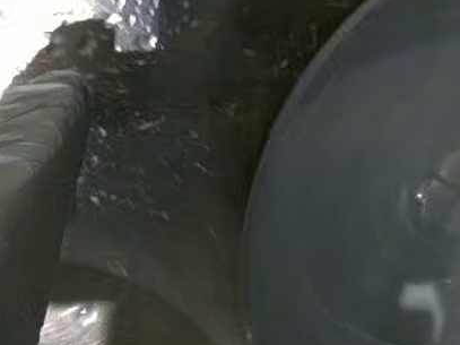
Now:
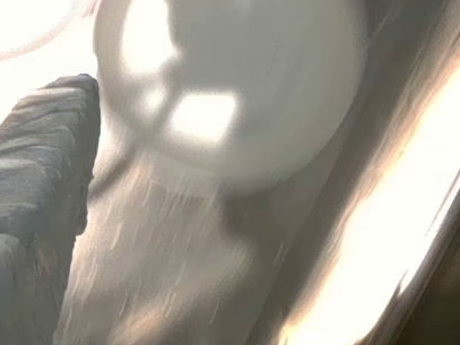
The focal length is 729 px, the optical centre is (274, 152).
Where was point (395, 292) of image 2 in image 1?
out of view
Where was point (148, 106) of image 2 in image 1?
out of view
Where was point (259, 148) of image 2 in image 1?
out of view
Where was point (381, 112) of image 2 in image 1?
out of view
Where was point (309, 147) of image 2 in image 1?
out of view
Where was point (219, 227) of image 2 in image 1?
out of view
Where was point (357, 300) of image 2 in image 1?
out of view
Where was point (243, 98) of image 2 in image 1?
out of view
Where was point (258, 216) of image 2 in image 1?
out of view
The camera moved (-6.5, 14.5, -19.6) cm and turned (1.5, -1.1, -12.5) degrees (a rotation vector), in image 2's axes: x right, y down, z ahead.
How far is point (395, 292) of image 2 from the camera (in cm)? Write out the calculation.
Match in image 1: out of view, so can't triangulate
Depth ~ 41.5 cm
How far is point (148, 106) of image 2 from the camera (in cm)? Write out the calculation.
Match in image 1: out of view, so can't triangulate
Depth ~ 36.9 cm
